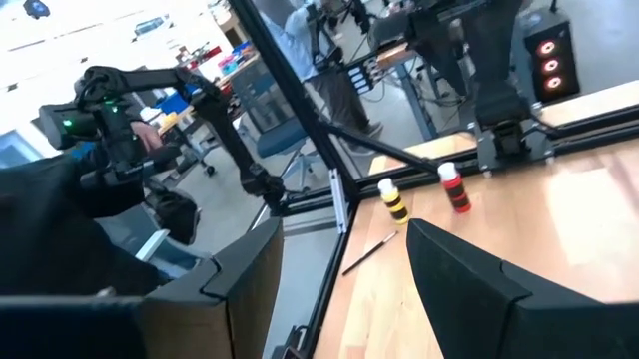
Prompt: what's the gap in depth from the surface at (351, 202) to the surface at (213, 251)
In cm, please.
Response: 203.7

